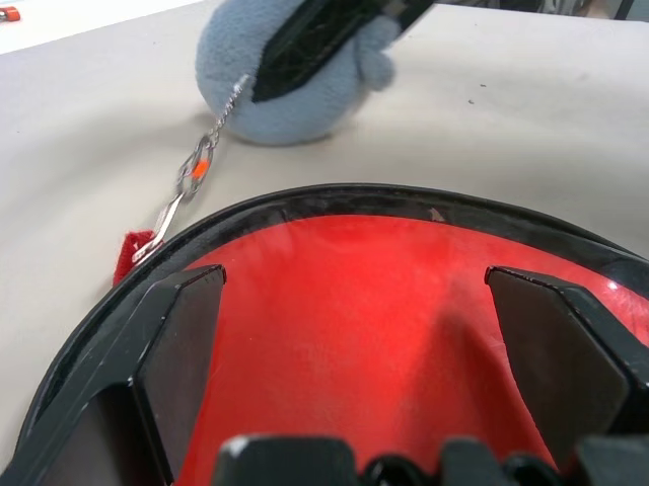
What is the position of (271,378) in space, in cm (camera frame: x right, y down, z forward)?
(-1.4, 3.5, 10.4)

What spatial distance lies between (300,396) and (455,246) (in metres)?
0.07

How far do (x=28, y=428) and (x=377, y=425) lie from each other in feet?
0.28

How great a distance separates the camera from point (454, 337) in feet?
0.37

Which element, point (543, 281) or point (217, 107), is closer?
point (543, 281)

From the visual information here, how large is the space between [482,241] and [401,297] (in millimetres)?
41

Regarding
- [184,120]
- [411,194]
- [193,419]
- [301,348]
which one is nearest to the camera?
[193,419]

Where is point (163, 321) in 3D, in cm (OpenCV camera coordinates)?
(-2.7, 1.3, 6.7)

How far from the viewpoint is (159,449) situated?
0.207ft

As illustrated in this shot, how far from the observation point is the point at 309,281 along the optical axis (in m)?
0.13

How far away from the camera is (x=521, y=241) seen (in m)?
0.14

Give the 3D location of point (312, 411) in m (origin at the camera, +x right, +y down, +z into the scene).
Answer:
(-0.003, 0.041, 0.098)

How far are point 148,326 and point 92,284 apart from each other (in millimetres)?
96

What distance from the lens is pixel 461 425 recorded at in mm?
95

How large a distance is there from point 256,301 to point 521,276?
0.240 feet

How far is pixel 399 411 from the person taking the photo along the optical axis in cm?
9.8

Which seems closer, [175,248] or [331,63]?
[175,248]

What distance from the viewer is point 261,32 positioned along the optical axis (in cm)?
17.8

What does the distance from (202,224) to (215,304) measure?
4.3 centimetres

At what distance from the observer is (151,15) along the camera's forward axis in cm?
43.9

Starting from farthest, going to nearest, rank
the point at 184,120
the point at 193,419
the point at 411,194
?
the point at 184,120, the point at 411,194, the point at 193,419

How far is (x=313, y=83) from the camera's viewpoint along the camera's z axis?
18.5 cm

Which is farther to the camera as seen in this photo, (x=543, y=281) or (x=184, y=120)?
(x=184, y=120)
